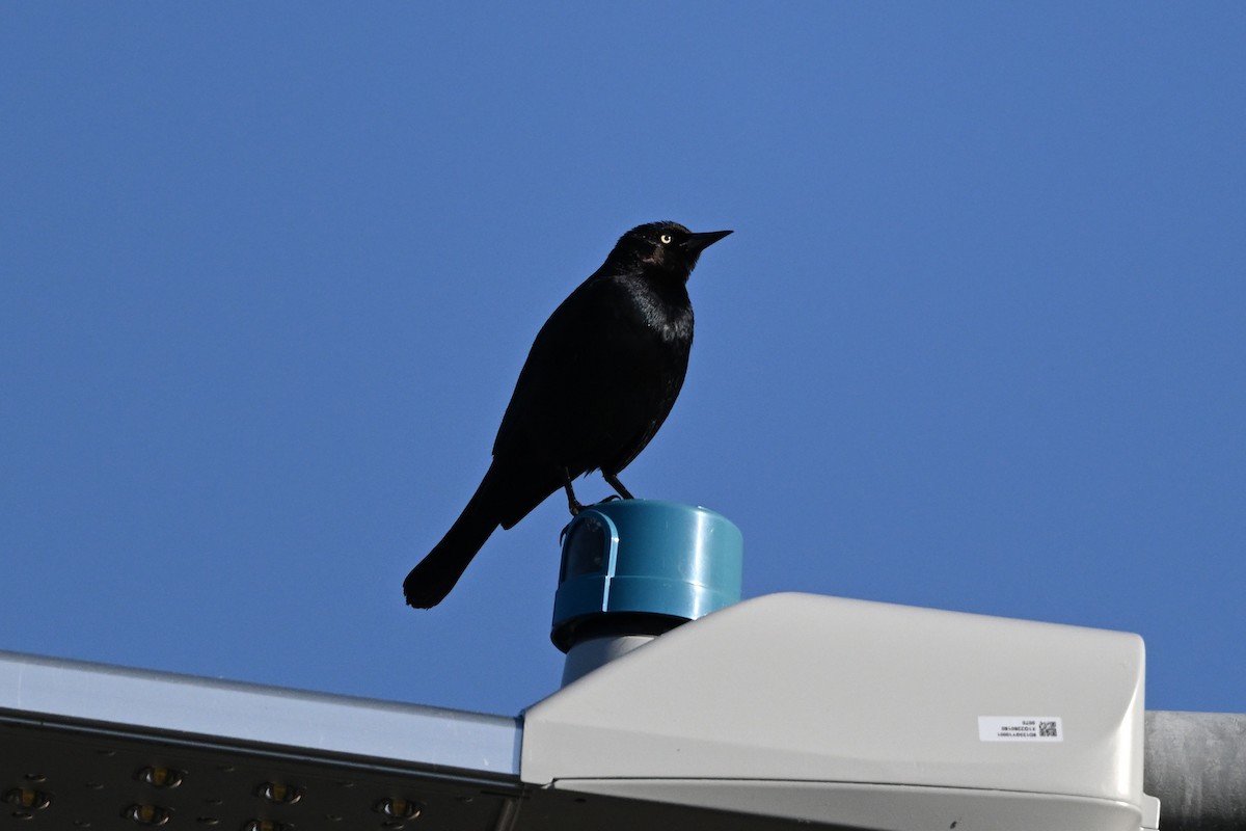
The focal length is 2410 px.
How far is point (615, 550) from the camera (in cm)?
113.0
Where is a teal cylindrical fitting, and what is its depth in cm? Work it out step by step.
Location: (644, 569)
Endpoints: (554, 594), (741, 542)
Size in pixels = sqrt((741 - 554)^2 + (594 - 542)^2) = 194 px
True size: about 9.1 cm
Depth = focal length * true size / size in pixels = 2410 * 9.1 / 194 = 113.0 cm
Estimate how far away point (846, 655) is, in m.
1.011
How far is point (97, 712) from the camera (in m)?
0.964
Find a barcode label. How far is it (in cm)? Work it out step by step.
Location: (1021, 728)
Endpoints: (978, 728), (1063, 729)
Size in pixels = sqrt((1063 - 978)^2 + (729 - 728)^2) = 85 px
True size: about 3.5 cm
Depth = focal length * true size / size in pixels = 2410 * 3.5 / 85 = 99.2 cm
